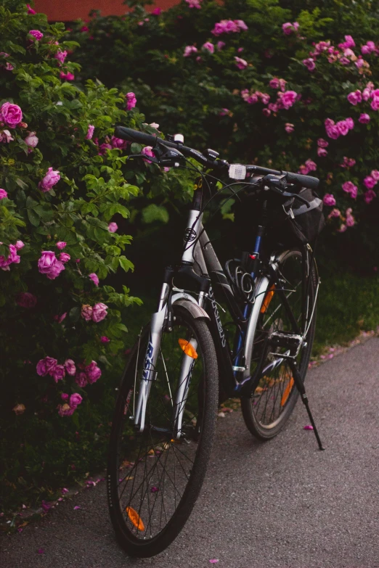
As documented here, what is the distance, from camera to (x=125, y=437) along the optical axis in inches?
146

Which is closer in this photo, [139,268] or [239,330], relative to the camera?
[239,330]

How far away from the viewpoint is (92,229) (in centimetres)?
300

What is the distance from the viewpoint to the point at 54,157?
3.23 meters

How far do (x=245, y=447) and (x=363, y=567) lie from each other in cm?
114

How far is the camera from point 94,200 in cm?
303

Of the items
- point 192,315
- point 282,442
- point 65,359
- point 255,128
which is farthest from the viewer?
point 255,128

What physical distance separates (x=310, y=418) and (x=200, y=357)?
121 cm

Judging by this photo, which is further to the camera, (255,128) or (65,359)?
(255,128)

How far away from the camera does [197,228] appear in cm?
288

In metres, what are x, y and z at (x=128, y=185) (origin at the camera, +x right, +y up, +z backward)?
(-0.25, 0.41, -3.04)

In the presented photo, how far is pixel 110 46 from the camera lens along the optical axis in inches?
271

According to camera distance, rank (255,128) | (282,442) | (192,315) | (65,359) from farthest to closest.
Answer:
(255,128)
(282,442)
(65,359)
(192,315)

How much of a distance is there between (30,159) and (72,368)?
0.92 m

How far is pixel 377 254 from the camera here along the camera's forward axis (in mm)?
6969

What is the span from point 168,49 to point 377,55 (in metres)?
1.90

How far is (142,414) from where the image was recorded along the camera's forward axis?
2.70m

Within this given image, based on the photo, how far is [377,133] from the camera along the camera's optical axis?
5875 millimetres

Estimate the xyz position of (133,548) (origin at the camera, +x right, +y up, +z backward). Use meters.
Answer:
(-0.22, -1.02, -2.83)

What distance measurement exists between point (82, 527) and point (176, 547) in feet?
1.42

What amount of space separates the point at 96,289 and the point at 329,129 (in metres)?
3.15

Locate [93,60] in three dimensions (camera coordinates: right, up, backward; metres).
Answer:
(-0.90, 2.08, -6.80)

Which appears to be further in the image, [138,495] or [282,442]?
[282,442]
